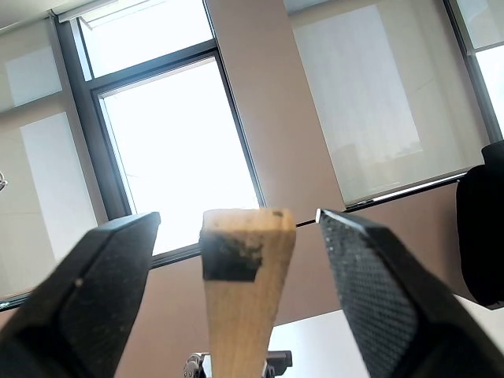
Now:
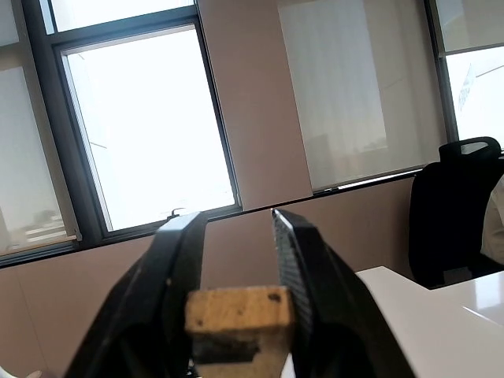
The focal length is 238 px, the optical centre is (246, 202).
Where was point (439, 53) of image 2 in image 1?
[467, 51]
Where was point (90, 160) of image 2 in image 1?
[127, 190]
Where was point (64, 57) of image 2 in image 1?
[101, 99]
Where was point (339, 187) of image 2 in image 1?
[374, 199]
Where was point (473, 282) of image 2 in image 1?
out of view
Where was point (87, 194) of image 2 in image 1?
hidden
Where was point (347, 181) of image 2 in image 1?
[382, 192]
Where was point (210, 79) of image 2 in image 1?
[233, 105]
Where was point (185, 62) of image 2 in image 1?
[208, 92]
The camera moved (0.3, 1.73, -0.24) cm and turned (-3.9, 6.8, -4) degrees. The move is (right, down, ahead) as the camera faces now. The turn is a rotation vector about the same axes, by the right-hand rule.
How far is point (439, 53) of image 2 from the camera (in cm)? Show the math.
Match in image 1: (467, 51)
Lens distortion: small
Corrected for the turn = (467, 51) rotated by (3.9, -6.8, 4) degrees = (437, 58)
Disparity in y = 58 - 53 = 5 px, too small to triangulate
Estimated depth ~ 157.4 cm
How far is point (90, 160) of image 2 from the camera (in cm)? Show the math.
Match in image 1: (127, 190)
Lens distortion: small
Corrected for the turn = (127, 190) rotated by (3.9, -6.8, 4) degrees = (90, 162)
Disparity in y = 162 - 160 = 2 px, too small to triangulate
Estimated depth ~ 149.2 cm
